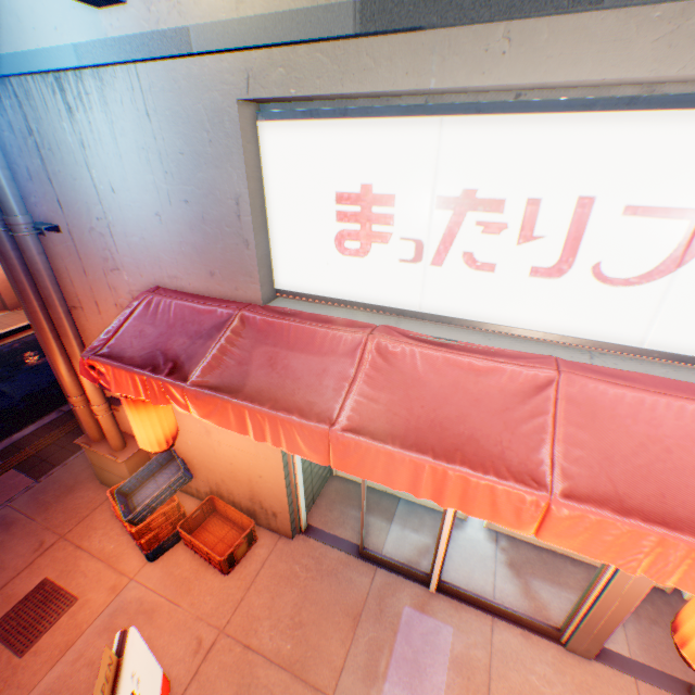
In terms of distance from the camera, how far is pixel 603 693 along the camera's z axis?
12.3ft

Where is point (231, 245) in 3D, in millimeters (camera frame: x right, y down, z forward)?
(-1049, -921, 3152)

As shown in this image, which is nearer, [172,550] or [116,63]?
[116,63]

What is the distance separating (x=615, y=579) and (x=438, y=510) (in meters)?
2.58

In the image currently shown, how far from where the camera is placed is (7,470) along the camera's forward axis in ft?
20.6

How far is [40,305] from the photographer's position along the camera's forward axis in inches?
175

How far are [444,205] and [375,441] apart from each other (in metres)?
1.74

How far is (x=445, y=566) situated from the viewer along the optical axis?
4871 mm

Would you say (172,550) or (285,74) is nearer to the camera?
(285,74)

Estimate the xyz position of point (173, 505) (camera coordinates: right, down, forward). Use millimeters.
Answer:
(-2433, 2206, 4852)

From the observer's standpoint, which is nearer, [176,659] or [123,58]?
[123,58]

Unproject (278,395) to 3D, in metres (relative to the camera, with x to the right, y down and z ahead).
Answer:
(-0.53, 0.37, 2.69)

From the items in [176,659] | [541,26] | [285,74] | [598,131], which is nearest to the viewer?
[541,26]

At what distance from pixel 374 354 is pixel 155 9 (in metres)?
2.92

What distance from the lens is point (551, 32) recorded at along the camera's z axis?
1753mm

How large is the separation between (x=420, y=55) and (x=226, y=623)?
5886 millimetres

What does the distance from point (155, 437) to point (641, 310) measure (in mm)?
4638

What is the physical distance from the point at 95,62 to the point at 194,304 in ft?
6.81

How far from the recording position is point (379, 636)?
13.7 feet

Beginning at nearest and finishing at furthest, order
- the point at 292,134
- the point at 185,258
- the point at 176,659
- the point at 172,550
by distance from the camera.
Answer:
1. the point at 292,134
2. the point at 185,258
3. the point at 176,659
4. the point at 172,550

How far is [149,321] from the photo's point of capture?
136 inches

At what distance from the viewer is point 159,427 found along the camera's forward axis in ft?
12.9

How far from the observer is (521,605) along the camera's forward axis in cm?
446
